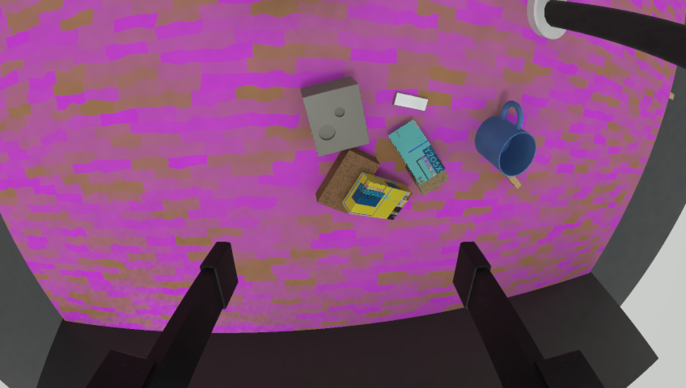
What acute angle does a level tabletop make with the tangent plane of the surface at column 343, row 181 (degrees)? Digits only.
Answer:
0
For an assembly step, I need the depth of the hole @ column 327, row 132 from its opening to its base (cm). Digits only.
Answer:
0.5
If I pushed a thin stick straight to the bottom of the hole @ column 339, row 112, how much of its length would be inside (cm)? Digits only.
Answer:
0.5
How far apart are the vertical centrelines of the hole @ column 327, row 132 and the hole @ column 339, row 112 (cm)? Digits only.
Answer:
3.1
